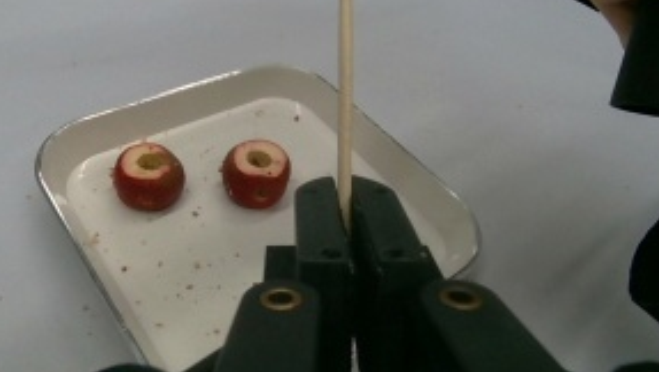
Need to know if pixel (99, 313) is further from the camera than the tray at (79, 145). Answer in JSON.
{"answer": false}

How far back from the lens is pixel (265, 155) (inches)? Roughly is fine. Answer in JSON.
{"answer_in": 9}

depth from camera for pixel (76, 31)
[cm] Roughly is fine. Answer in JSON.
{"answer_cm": 29}

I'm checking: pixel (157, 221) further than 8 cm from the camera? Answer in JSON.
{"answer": true}

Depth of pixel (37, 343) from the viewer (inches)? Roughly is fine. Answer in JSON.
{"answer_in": 6}

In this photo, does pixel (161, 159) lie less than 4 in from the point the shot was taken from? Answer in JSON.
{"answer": false}

